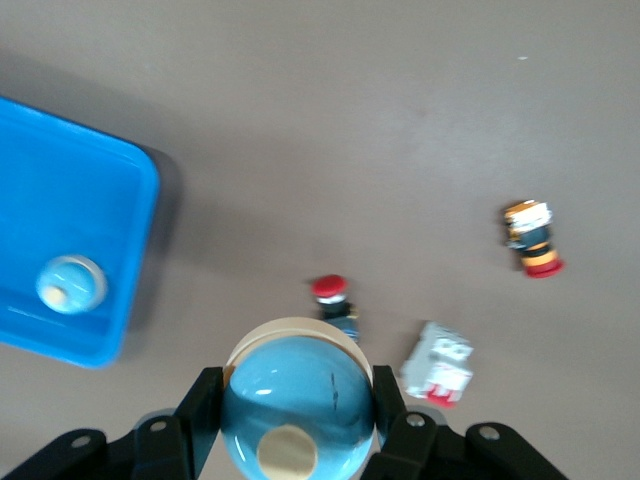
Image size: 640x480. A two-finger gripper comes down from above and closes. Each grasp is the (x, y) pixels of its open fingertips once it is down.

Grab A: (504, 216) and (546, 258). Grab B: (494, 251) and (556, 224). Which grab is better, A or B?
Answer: B

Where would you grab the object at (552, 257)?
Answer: [[499, 247], [551, 228]]

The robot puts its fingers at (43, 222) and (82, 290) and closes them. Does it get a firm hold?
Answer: No

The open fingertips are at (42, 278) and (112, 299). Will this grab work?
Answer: Yes

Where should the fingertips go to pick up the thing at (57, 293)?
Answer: [[55, 250], [101, 312]]

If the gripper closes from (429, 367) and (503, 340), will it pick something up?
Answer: No

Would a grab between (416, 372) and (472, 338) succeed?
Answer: No

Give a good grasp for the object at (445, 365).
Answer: [[404, 353], [470, 383]]

